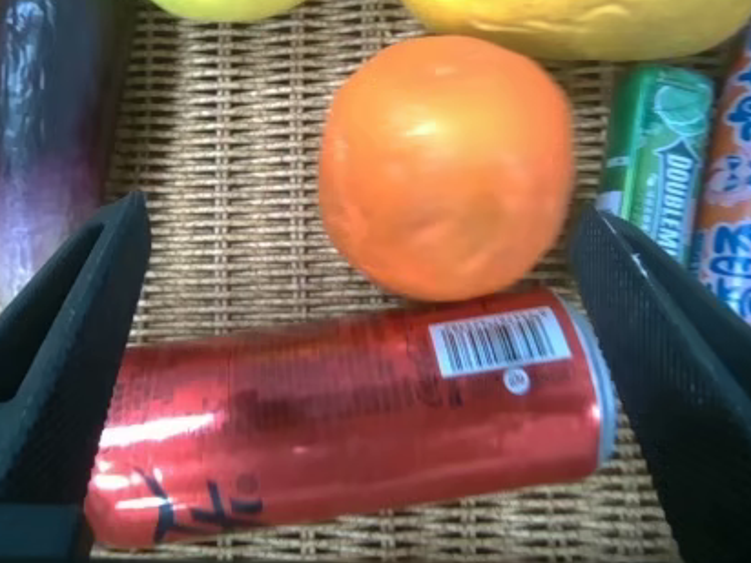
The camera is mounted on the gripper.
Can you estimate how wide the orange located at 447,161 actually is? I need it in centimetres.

7.2

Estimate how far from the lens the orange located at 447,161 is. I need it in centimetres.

15.4

